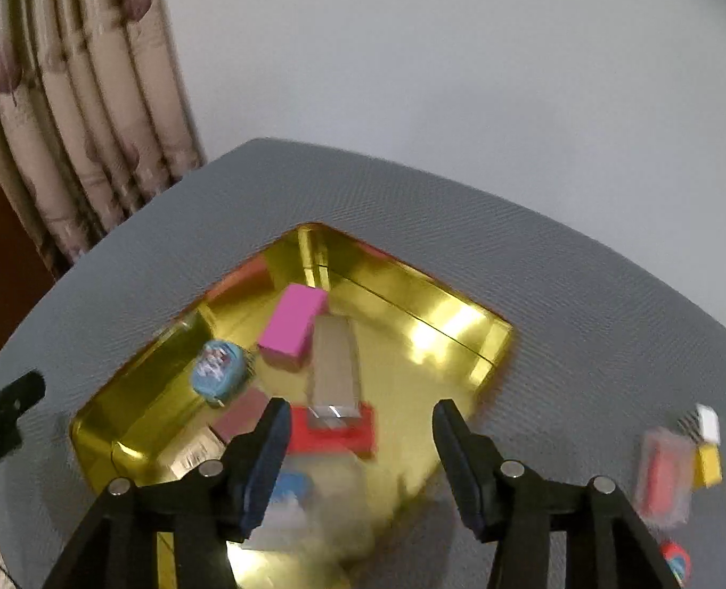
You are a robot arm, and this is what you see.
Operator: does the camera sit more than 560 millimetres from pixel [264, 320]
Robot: No
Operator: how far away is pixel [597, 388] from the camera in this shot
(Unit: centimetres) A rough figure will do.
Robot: 22 centimetres
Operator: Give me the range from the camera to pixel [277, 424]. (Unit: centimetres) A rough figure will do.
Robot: 10 centimetres
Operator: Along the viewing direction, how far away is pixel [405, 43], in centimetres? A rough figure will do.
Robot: 33 centimetres
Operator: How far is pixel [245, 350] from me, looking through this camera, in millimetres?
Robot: 256 millimetres
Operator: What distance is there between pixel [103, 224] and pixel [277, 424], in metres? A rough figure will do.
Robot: 0.78 metres
